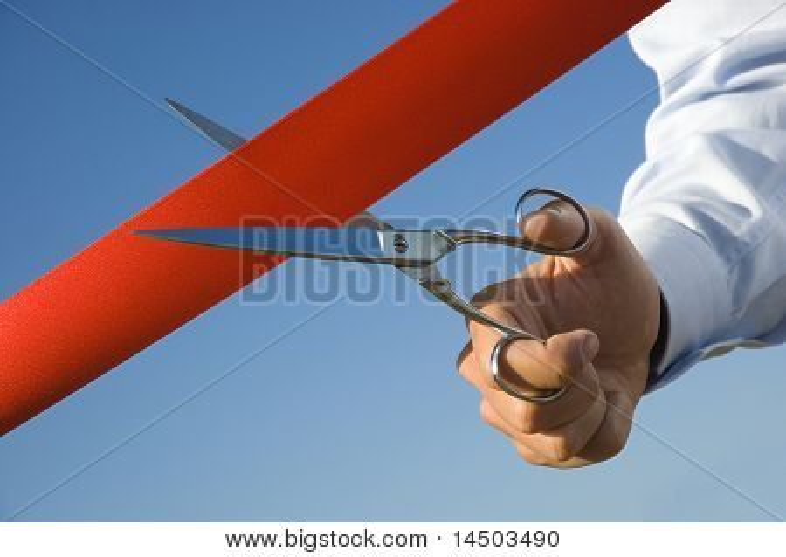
Query: At what distance from the camera does the scissor handle ring located at (512, 386) appear?
Result: 64.5cm
Query: Would a 3cm slot accommodate the scissor blade located at (285, 241) widthwise? Reply YES or NO.
Result: YES
Query: Across, is the scissor handle ring located at (512, 386) bigger than 5.4cm? Reply YES or NO.
Result: NO
